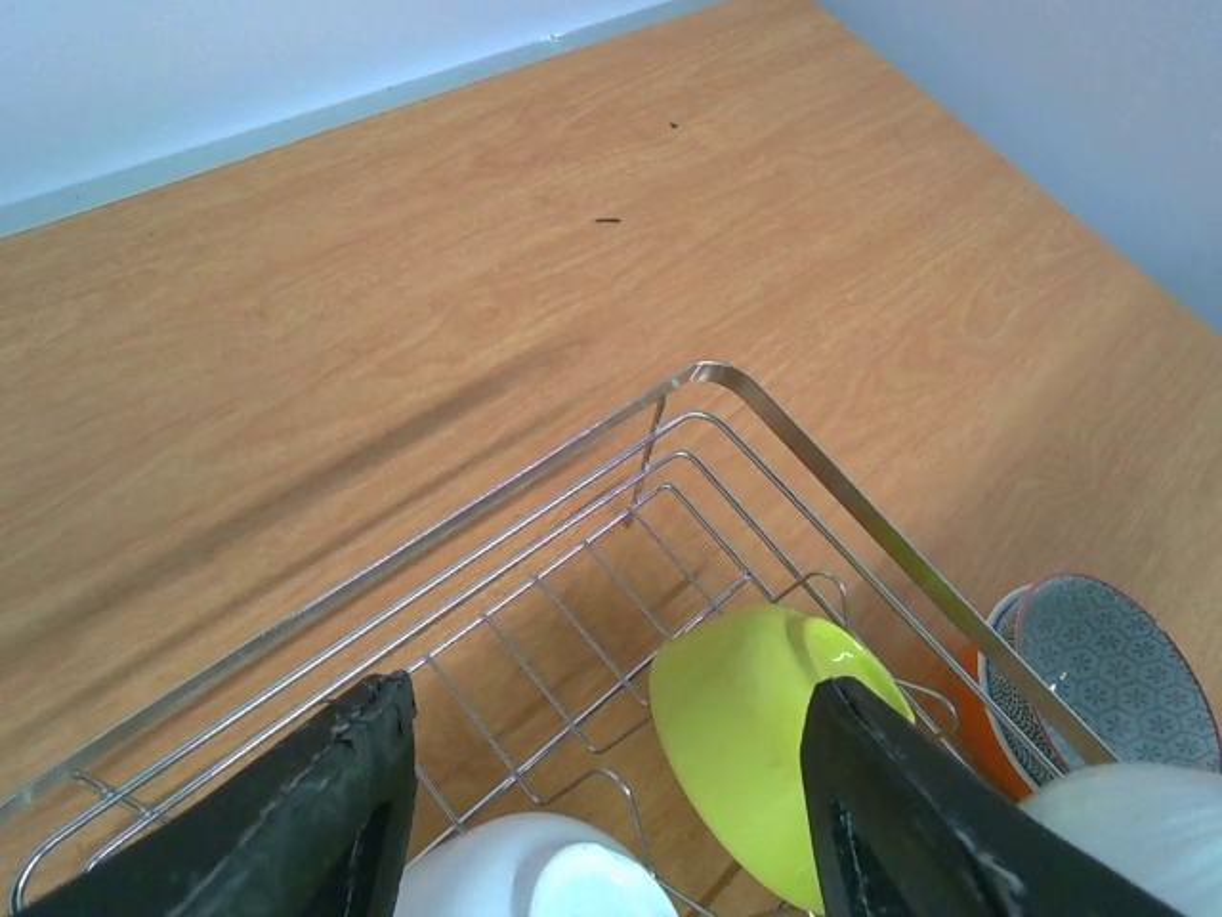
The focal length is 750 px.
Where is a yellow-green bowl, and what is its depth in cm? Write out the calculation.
Position in the image: (732, 682)
Opposite edges: (715, 833), (817, 617)
Size in the image = √((817 - 715)² + (833 - 617)²) = 239 px
True size ≈ 8.4 cm
Depth = focal length × true size / size in the image = 750 × 8.4 / 239 = 26.4 cm
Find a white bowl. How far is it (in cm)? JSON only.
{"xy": [531, 864], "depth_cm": 21.9}
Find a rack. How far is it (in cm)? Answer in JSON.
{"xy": [527, 610], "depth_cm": 36.7}
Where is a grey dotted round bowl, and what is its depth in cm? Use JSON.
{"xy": [1079, 631], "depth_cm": 38.1}
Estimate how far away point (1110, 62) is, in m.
0.597
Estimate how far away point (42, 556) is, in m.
0.327
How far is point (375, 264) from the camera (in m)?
0.446
